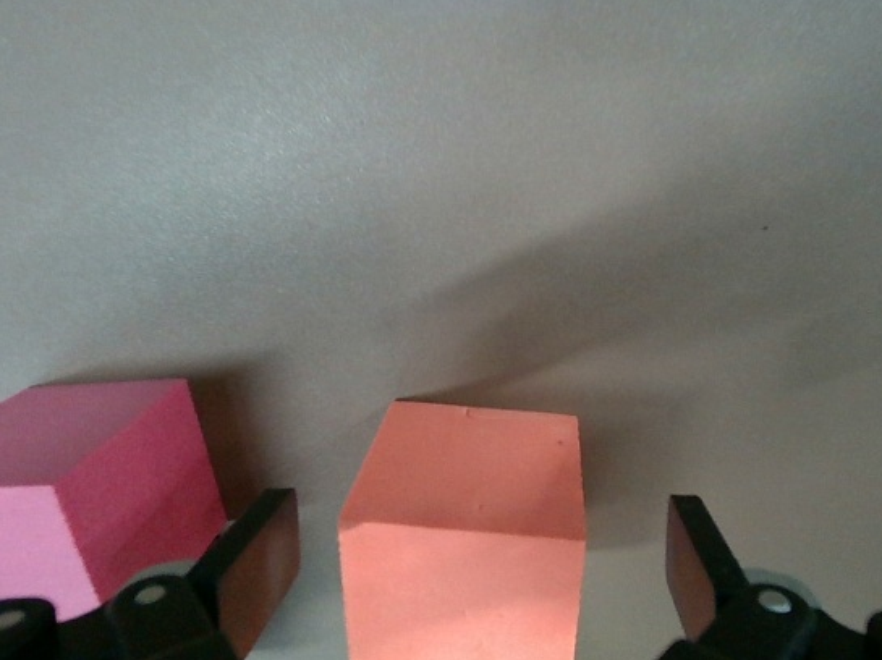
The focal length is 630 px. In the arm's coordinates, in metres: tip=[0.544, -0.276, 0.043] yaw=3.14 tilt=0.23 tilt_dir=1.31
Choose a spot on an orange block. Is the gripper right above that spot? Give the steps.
Orange block: at (462, 528)
Where the gripper would land: (483, 525)
Error right in the picture: about -0.005 m
Error up in the picture: about 0.005 m
Picture right, in the arm's axes = (cos(yaw), sin(yaw)) = (cos(3.14), sin(3.14)) = (-1.000, 0.002)
Picture up, in the arm's axes = (-sin(yaw), cos(yaw)) = (-0.002, -1.000)
Move = error right * picture right + error up * picture up = -0.005 * (-1.000, 0.002) + 0.005 * (-0.002, -1.000) = (0.005, -0.005) m
New position = tip + move = (0.544, -0.276) + (0.005, -0.005) = (0.549, -0.281) m
Length of the move = sqrt(0.005^2 + (-0.005)^2) = 0.007 m
Lined up (within 0.02 m)? 0.007 < 0.02, so yes
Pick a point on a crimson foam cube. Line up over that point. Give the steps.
Crimson foam cube: at (109, 495)
Where the gripper would land: (483, 525)
Error right in the picture: about -0.108 m
Error up in the picture: about 0.002 m
Picture right, in the arm's axes = (cos(yaw), sin(yaw)) = (cos(3.14), sin(3.14)) = (-1.000, 0.002)
Picture up, in the arm's axes = (-sin(yaw), cos(yaw)) = (-0.002, -1.000)
Move = error right * picture right + error up * picture up = -0.108 * (-1.000, 0.002) + 0.002 * (-0.002, -1.000) = (0.108, -0.002) m
New position = tip + move = (0.544, -0.276) + (0.108, -0.002) = (0.652, -0.278) m
Length of the move = sqrt(0.108^2 + (-0.002)^2) = 0.108 m
Already lined up (within 0.02 m)? 0.108 >= 0.02, so no
